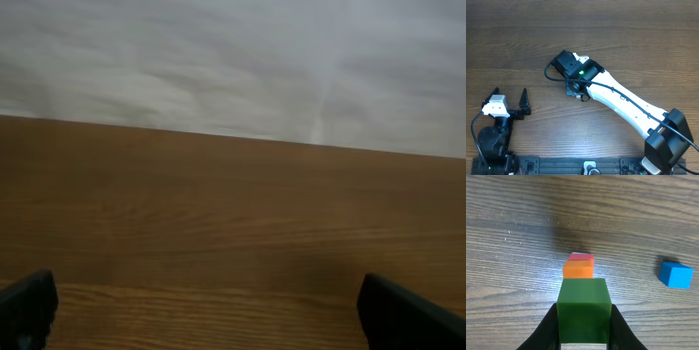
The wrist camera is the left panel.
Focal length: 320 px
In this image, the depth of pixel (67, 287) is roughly 28cm.
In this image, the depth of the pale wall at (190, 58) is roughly 56cm.
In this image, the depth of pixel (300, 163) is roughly 58cm.
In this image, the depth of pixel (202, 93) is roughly 60cm.
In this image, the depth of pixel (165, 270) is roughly 32cm.
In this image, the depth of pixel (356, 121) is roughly 66cm.
